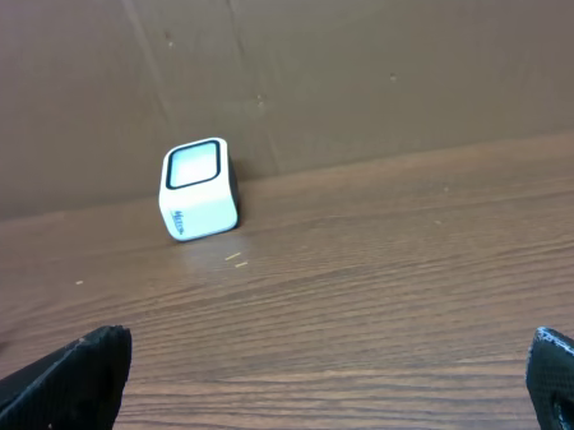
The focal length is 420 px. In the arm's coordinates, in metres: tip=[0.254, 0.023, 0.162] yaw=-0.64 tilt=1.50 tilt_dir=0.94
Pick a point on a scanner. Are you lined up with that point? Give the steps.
Scanner: pixel (198, 189)
Going straight down, the gripper lands: below the picture
Offset right in the picture ≈ -0.184 m
Offset up in the picture ≈ 0.380 m
Picture right, in the arm's axes = (cos(yaw), sin(yaw)) = (cos(-0.64), sin(-0.64)) = (0.802, -0.597)
Picture up, in the arm's axes = (-sin(yaw), cos(yaw)) = (0.597, 0.802)
Move = offset right · picture right + offset up · picture up = -0.184 · (0.802, -0.597) + 0.380 · (0.597, 0.802) = (0.079, 0.415) m
Goal = tip + move = (0.254, 0.023) + (0.079, 0.415) = (0.333, 0.438) m
Length of the move = √(0.079² + 0.415²) = 0.422 m
Lined up (within 0.02 m)? 0.422 ≥ 0.02, so no
